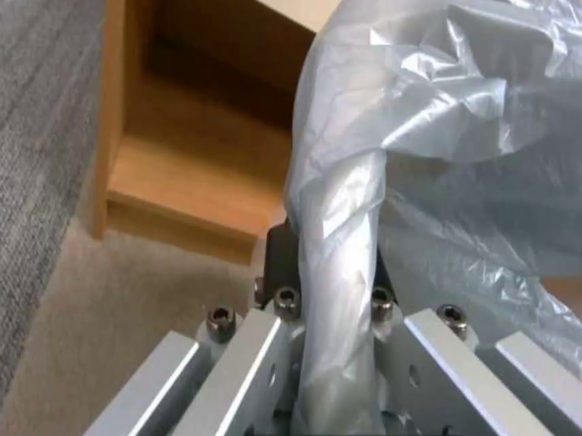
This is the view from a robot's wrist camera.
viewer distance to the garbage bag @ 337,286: 0.094 m
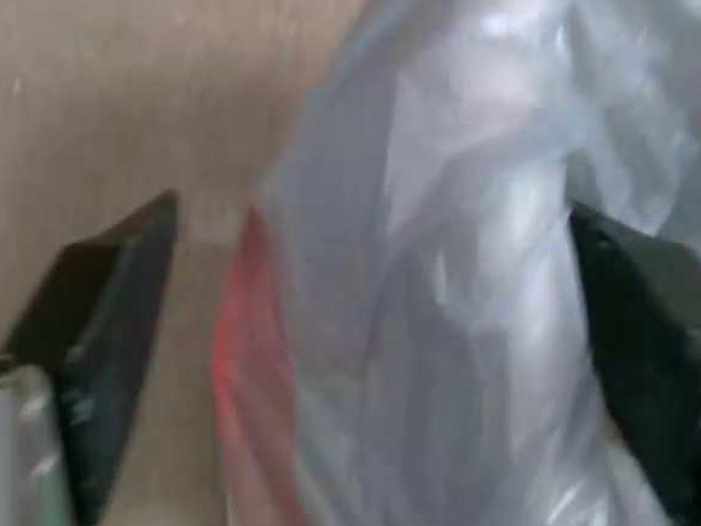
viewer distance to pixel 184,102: 0.367 m
